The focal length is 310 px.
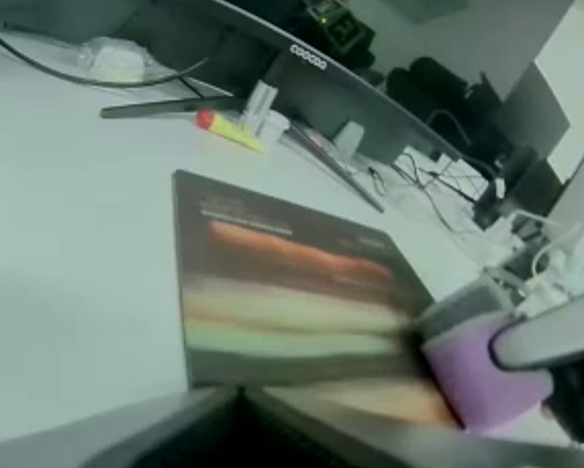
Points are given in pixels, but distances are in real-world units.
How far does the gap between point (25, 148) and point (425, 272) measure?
0.368 metres

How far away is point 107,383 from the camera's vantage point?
0.088m

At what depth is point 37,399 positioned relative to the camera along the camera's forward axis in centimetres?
7.0

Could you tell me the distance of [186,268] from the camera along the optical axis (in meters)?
0.146

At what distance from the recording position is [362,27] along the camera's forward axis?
29.0 centimetres

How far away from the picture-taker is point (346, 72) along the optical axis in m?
0.316

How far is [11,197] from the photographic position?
0.113 meters

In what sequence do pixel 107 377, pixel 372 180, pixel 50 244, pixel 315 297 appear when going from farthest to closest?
pixel 372 180 → pixel 315 297 → pixel 50 244 → pixel 107 377

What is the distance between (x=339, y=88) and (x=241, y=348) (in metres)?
0.406

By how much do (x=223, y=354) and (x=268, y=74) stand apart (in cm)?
34.5

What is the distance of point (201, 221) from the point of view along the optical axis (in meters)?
0.179

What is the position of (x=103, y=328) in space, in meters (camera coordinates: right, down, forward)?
(-0.072, 0.037, 0.101)

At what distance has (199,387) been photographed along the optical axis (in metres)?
0.105

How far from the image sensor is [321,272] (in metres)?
0.210

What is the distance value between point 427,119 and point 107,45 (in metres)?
0.405

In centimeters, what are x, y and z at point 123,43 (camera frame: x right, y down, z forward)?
(-16.9, -20.3, 26.1)

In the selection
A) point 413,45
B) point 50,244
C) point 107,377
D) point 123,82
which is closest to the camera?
point 107,377

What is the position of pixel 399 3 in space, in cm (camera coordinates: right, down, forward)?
(12.0, -23.8, 27.9)

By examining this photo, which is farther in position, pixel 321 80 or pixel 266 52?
pixel 321 80

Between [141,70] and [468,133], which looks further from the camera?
[468,133]

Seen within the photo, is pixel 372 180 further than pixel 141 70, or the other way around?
pixel 372 180

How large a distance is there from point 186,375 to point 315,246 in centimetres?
14.3

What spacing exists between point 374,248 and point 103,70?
31.7 centimetres
